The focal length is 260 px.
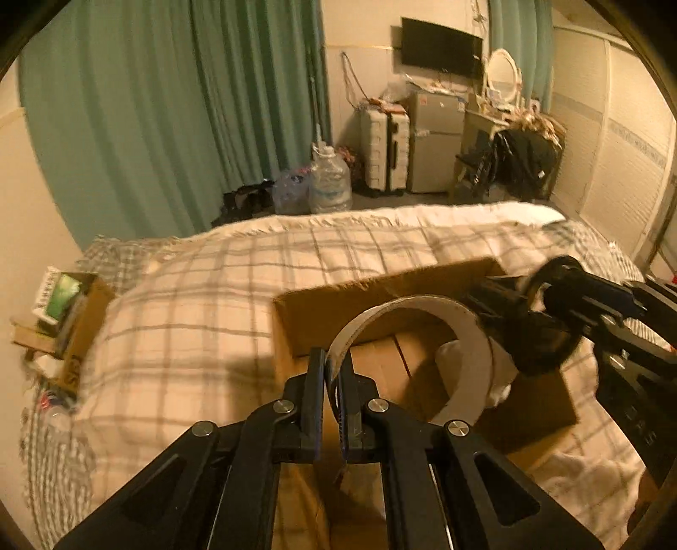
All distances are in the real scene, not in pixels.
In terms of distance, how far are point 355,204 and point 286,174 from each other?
53.4 cm

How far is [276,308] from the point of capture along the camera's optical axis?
0.185 meters

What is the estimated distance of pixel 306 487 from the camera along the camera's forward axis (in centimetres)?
11.2

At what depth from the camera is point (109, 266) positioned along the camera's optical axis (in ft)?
1.298

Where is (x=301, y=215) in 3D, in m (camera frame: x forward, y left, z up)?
(1.694, 0.183, 0.499)

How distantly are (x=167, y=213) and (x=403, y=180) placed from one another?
1.522 metres

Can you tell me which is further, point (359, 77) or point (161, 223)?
point (359, 77)

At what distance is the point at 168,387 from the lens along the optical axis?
0.189 metres

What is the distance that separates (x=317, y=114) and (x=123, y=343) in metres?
2.059

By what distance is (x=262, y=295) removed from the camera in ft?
0.939

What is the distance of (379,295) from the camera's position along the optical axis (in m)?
0.212

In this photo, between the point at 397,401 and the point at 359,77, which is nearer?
the point at 397,401

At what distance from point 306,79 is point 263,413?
215.0cm

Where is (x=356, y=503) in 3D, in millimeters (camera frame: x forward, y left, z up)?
(155, -22, -171)

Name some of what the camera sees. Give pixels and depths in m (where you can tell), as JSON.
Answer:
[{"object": "open cardboard box", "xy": [338, 313], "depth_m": 0.215}, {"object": "plaid blanket", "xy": [190, 305], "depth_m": 0.255}, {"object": "small fridge", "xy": [436, 143], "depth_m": 1.504}, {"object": "water jug", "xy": [330, 181]}, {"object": "suitcase", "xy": [385, 148], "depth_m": 1.508}, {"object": "cluttered desk", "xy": [507, 140], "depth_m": 0.881}]

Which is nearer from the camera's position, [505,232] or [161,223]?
[505,232]

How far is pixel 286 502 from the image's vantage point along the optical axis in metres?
0.159

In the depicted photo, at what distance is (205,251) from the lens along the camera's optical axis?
366mm
